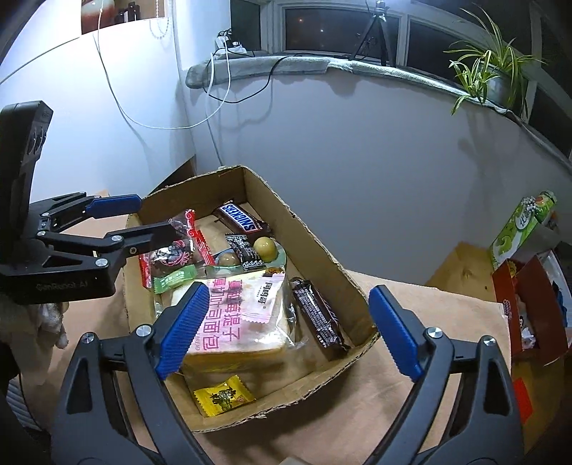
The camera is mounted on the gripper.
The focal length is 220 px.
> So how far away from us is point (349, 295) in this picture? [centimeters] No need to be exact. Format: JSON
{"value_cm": 16}
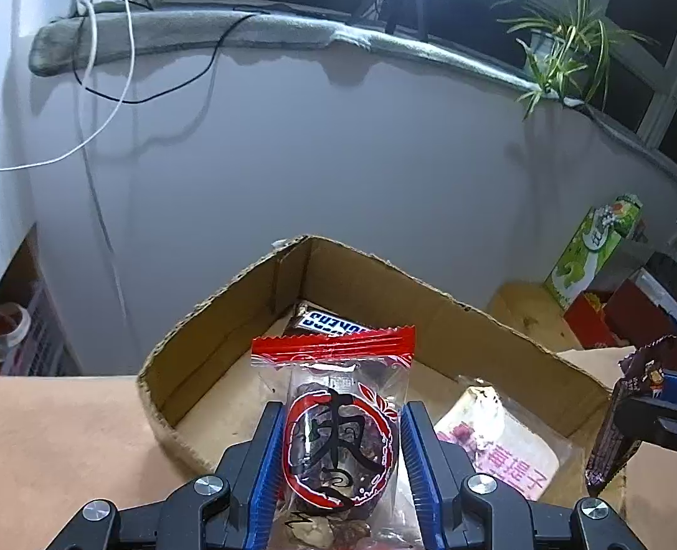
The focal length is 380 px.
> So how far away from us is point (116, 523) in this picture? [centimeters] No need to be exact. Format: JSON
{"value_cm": 6}
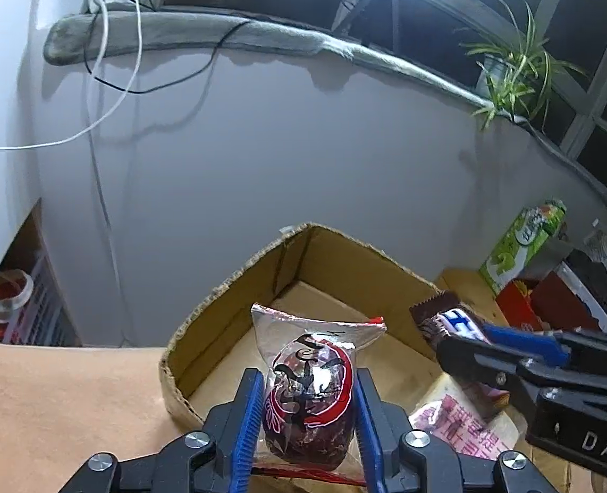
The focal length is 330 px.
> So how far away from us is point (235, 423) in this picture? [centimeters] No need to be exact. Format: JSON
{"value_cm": 8}
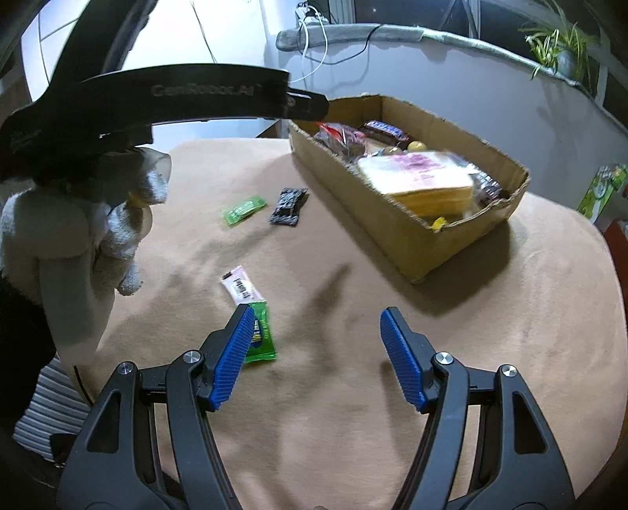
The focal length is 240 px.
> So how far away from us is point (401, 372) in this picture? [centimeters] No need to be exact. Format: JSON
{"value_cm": 8}
